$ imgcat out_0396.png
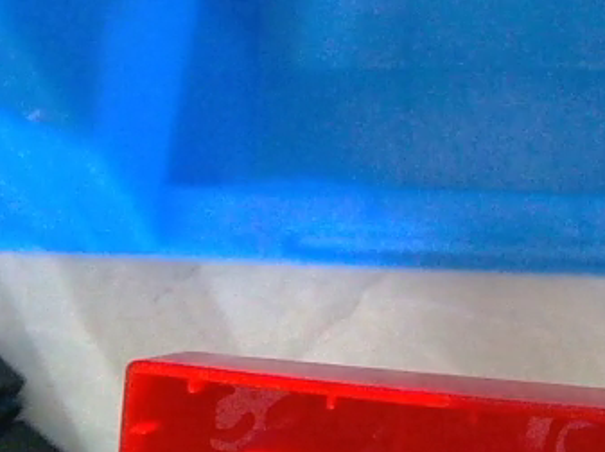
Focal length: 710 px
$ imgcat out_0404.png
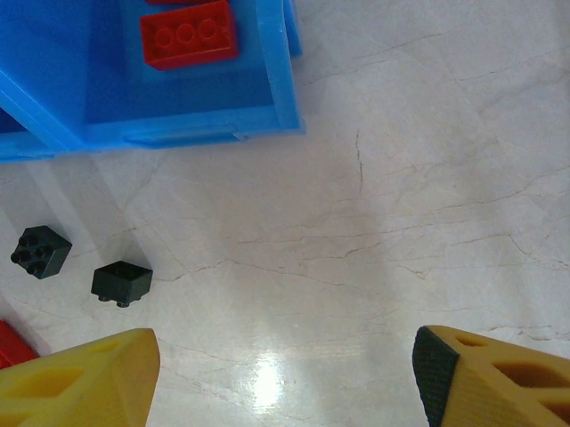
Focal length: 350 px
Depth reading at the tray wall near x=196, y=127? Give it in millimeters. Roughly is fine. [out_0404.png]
The camera is separated from the tray wall near x=196, y=127 by 212 mm.
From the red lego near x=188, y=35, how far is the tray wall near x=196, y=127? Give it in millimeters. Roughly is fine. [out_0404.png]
Going straight from the red lego near x=188, y=35 to the tray wall near x=196, y=127 covers 78 mm.
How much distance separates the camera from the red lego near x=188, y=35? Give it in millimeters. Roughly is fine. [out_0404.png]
The red lego near x=188, y=35 is at a depth of 240 mm.
